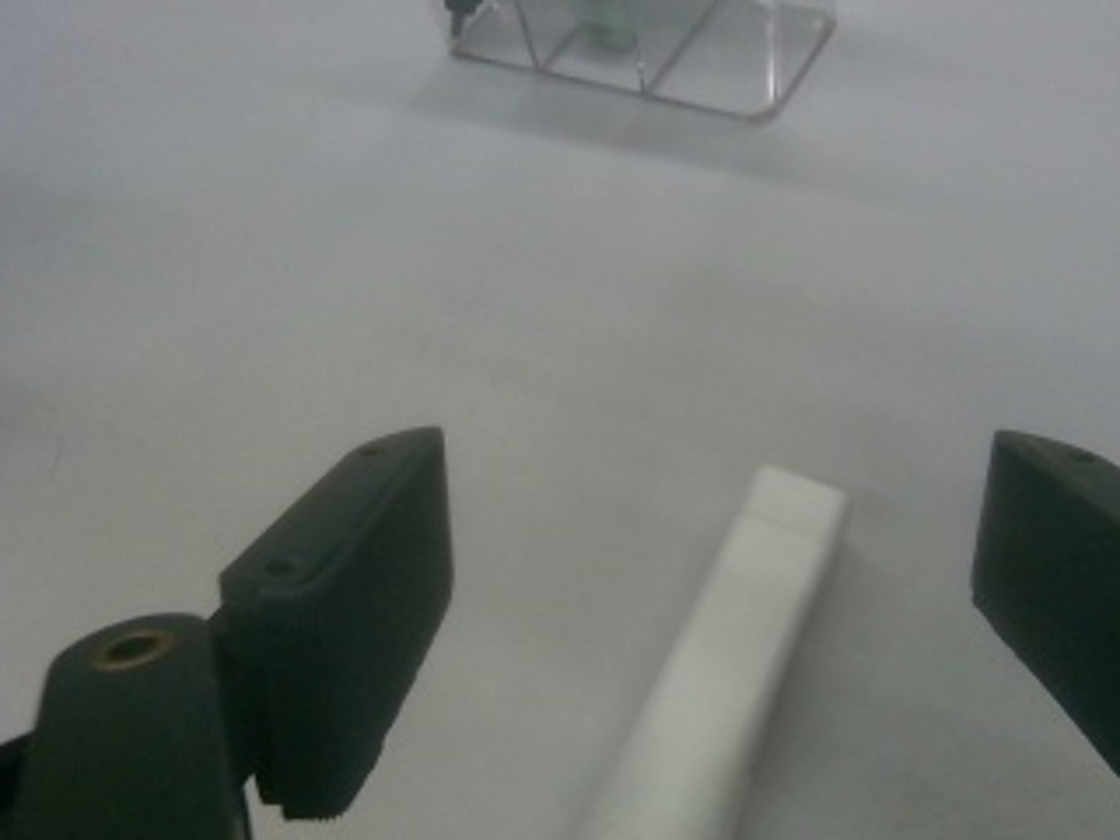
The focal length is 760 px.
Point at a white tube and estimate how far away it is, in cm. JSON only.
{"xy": [673, 796], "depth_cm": 12.0}
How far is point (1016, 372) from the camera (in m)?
0.176
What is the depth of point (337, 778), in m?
0.069
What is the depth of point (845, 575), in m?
0.158
